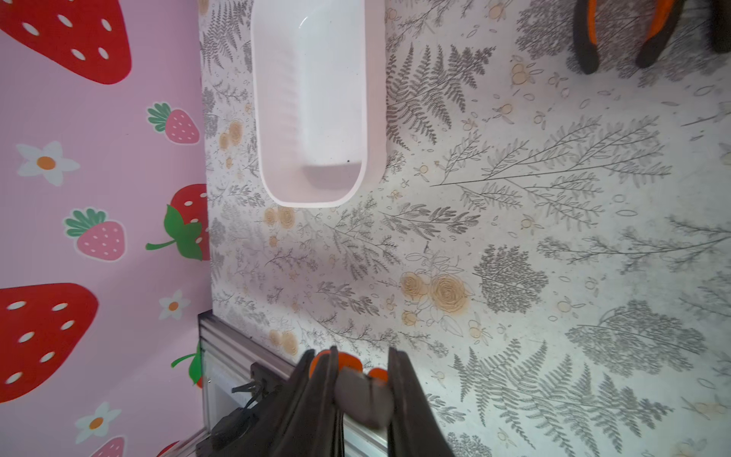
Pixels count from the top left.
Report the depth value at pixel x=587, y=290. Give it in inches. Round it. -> Roughly 8 inches from the viewpoint.
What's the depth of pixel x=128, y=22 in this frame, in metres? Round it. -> Close to 0.46 metres.
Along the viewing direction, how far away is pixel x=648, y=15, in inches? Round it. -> Estimated at 7 inches.
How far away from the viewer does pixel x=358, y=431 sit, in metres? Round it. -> I'd say 0.16 metres.
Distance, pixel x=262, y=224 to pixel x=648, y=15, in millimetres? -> It's about 479 millimetres.
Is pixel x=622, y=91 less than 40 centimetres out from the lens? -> Yes.
